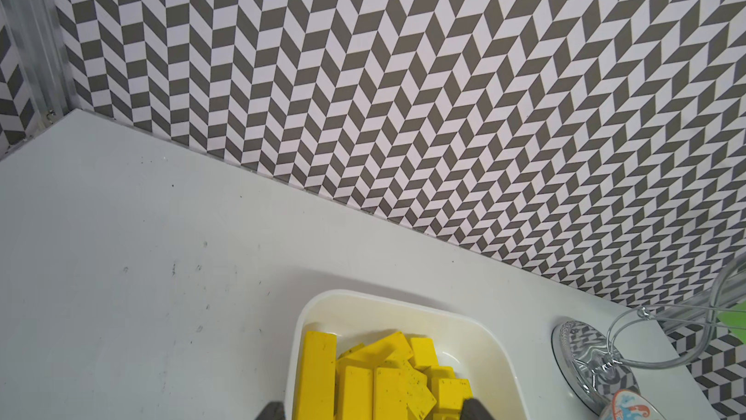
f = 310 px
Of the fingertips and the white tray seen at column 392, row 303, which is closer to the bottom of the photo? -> the fingertips
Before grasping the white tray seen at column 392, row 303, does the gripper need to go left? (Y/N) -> N
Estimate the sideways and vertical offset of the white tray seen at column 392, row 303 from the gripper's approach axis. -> right 41mm, down 134mm
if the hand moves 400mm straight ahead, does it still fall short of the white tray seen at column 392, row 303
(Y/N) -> N
